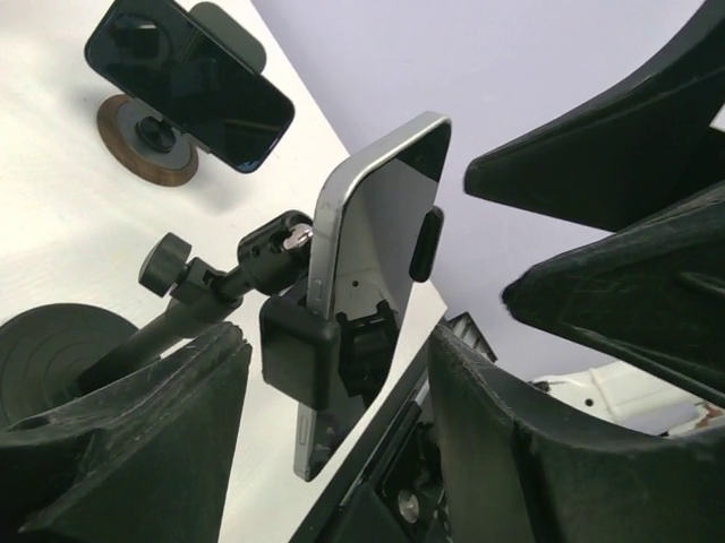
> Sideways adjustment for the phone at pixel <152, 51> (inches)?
About 5.6 in left.
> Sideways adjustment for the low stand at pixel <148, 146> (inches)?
About 6.8 in left.
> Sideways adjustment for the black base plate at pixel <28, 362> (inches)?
About 6.9 in left.
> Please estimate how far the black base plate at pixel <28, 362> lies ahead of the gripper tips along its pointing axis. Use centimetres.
That'd be 5.0 cm.
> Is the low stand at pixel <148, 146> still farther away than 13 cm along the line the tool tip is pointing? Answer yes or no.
Yes
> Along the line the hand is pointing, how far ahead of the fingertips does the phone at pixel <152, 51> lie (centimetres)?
Something like 26.9 cm.
